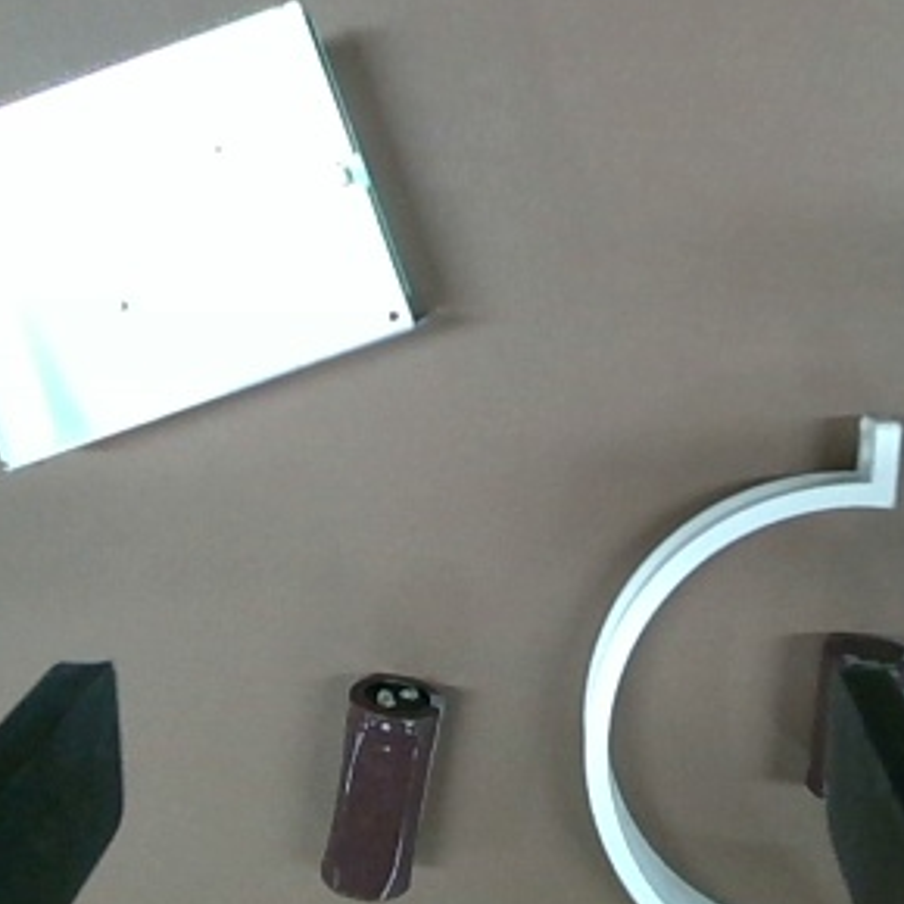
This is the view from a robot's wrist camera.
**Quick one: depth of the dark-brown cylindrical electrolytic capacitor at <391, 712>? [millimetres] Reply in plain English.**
Relative to the camera, the dark-brown cylindrical electrolytic capacitor at <391, 712> sits at a depth of 373 millimetres.

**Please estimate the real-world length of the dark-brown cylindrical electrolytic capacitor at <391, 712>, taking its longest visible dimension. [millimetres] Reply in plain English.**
Measured end to end, the dark-brown cylindrical electrolytic capacitor at <391, 712> is approximately 66 millimetres.

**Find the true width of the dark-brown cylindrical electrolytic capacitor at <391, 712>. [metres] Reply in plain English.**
The real width of the dark-brown cylindrical electrolytic capacitor at <391, 712> is roughly 0.027 metres.

